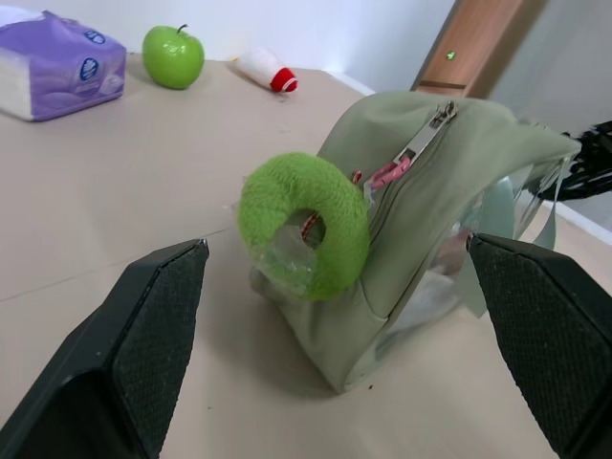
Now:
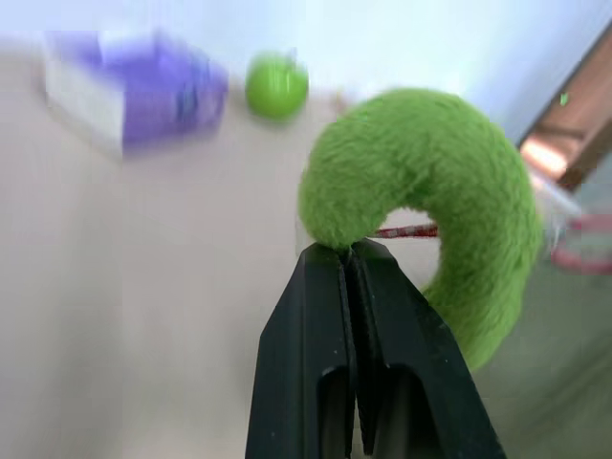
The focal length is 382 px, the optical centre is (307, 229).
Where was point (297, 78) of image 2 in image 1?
[193, 53]
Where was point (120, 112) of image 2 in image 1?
[27, 86]
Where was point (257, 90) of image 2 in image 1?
[156, 64]
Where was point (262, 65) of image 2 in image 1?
[157, 41]
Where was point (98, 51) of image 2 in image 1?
out of view
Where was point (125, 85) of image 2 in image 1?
[28, 61]
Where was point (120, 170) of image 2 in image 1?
[37, 140]
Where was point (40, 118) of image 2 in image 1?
out of view
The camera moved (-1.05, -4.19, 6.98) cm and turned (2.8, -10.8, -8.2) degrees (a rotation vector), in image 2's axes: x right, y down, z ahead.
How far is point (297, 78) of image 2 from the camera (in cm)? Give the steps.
Same point in image 1: (193, 53)
Lens distortion: small
With the camera's turn undone = (193, 53) rotated by (-2.8, 10.8, 8.2) degrees = (293, 71)
Disparity in y = 71 - 78 = -7 px, too small to triangulate
Estimated depth ~ 44.4 cm
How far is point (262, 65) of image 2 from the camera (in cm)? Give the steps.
Same point in image 1: (157, 41)
Lens distortion: small
With the camera's turn undone = (157, 41) rotated by (-2.8, 10.8, 8.2) degrees = (262, 59)
Disparity in y = 59 - 65 = -6 px, too small to triangulate
Estimated depth ~ 43.5 cm
